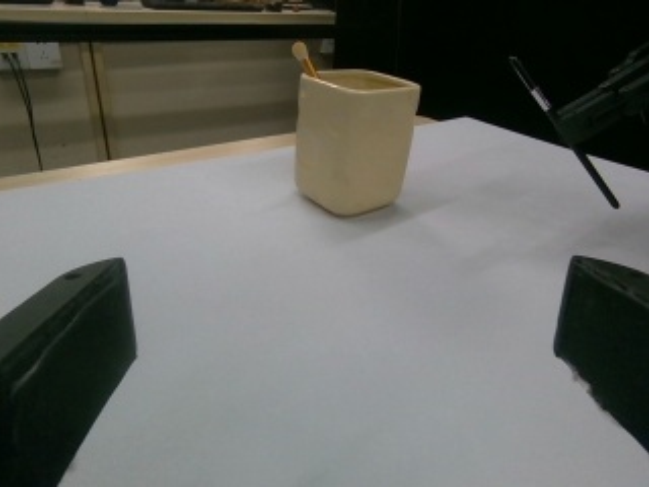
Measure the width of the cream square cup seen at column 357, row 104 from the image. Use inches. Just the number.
3.8

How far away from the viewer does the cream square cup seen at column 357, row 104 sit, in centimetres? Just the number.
33.4

